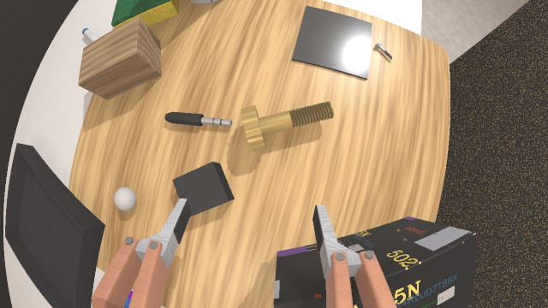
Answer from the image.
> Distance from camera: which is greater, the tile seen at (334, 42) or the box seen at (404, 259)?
The tile lies farther out.
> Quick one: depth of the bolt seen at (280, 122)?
7.1 inches.
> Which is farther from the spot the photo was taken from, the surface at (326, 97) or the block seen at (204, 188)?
The more distant is the surface at (326, 97).
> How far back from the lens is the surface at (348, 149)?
Its depth is about 8.0 inches.
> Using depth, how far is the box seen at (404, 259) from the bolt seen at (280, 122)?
Around 5.4 inches, point to point.
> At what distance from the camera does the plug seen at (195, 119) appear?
About 7.9 inches from the camera.
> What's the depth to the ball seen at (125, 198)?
7.2 inches.
